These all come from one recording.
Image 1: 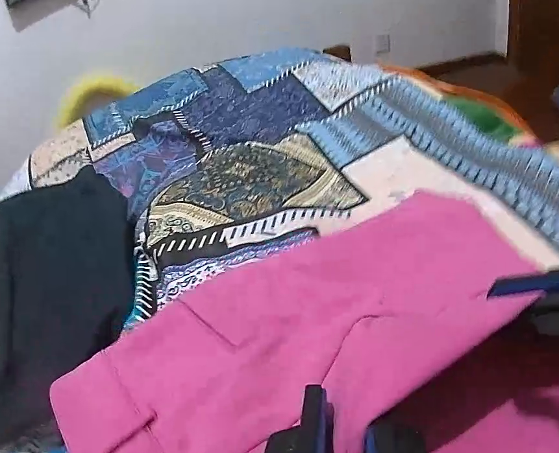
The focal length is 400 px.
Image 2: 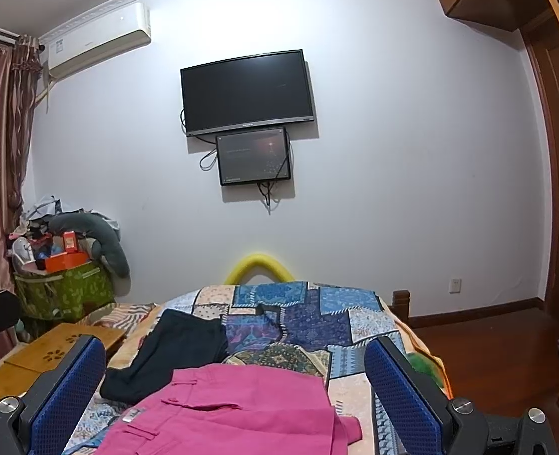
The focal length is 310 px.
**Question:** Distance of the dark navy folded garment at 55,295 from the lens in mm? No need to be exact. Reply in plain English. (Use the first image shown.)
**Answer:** Approximately 371 mm.

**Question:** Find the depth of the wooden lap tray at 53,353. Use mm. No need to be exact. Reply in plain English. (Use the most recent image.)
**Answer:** That's 736 mm.

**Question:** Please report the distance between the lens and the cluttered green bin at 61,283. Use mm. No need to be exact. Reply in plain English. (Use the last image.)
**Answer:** It's 1396 mm away.

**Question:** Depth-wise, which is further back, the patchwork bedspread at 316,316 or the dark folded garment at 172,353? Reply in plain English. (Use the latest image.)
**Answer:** The patchwork bedspread sits farther back.

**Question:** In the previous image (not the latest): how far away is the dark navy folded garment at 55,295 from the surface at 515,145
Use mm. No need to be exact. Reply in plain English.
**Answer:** Best guess: 525 mm.

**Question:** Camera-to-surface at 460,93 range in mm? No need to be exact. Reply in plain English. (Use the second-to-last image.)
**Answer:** The depth is 503 mm.

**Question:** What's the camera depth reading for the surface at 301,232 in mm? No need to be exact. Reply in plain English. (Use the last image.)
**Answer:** 1752 mm from the camera.

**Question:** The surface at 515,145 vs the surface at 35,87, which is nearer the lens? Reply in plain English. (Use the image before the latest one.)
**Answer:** Closer: the surface at 515,145

